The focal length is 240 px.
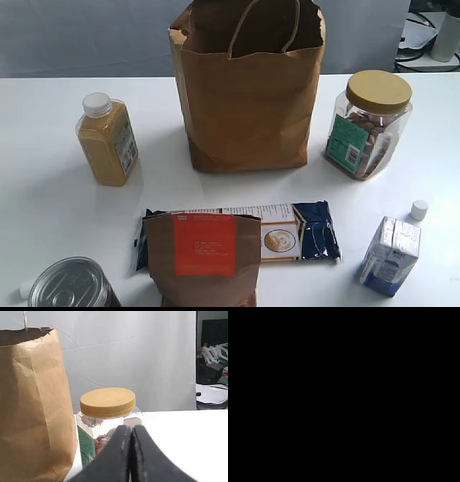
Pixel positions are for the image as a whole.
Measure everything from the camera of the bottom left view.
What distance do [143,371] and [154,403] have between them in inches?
5.94

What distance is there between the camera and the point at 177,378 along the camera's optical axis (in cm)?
97.6

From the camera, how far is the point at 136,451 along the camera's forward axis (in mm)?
92

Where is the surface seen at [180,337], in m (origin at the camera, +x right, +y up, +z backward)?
(0.258, 0.230, -0.925)

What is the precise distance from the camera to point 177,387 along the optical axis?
98.7cm

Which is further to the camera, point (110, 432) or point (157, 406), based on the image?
point (157, 406)

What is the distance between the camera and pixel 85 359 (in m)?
1.070

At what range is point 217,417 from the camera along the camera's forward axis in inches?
26.04

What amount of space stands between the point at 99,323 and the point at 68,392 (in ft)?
1.888

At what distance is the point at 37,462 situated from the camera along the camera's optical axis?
44.3 cm

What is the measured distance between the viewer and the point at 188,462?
49.0cm

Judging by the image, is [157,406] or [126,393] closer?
[126,393]

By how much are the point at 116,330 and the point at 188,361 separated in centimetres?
32.4

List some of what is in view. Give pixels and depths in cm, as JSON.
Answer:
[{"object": "bag", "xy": [17, 404], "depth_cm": 38.6}]

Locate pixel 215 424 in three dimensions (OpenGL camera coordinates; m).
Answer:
(0.268, -0.073, -0.628)

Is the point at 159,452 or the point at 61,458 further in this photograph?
the point at 61,458

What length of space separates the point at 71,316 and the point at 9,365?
71.9cm

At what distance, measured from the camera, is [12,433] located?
0.403m
